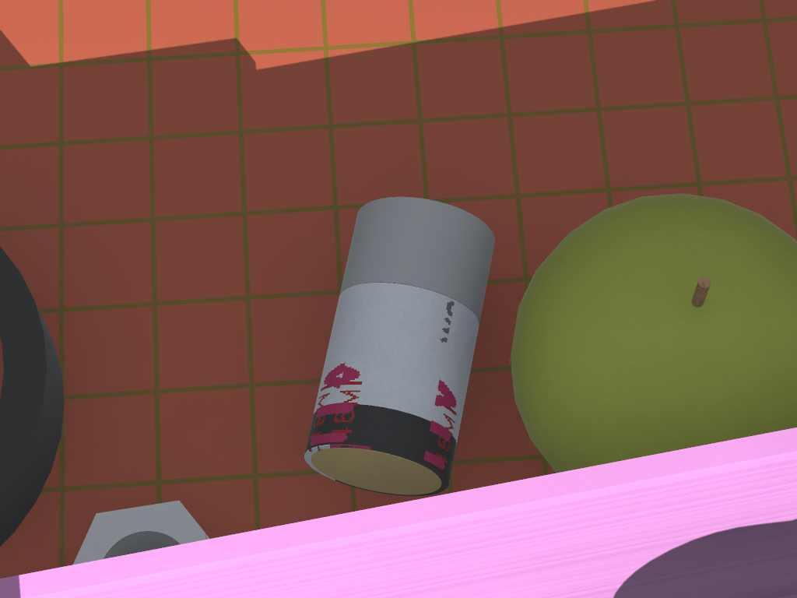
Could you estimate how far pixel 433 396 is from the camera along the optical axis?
0.429 m

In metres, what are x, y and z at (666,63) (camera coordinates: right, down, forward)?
(0.068, -0.060, 0.494)

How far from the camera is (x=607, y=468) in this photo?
12.90 inches

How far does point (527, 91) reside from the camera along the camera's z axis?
1.610 ft

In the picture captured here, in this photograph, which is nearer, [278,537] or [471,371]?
[278,537]

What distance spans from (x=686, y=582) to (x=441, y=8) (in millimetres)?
171

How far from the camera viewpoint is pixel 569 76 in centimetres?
49.2

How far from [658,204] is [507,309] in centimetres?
6.4

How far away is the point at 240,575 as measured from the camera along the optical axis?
332 mm

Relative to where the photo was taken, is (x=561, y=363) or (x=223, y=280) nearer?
(x=561, y=363)

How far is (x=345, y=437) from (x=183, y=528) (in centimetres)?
4.2

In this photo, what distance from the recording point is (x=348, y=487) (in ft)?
1.481

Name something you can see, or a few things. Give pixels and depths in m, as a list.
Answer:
- battery (402, 347): 0.429 m

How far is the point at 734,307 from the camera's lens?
1.300 feet

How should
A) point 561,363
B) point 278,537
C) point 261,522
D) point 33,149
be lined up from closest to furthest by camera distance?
point 278,537
point 561,363
point 261,522
point 33,149

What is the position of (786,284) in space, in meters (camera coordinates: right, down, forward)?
(0.080, -0.003, 0.403)

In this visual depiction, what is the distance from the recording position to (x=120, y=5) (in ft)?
1.644

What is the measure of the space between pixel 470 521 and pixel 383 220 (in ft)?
0.420
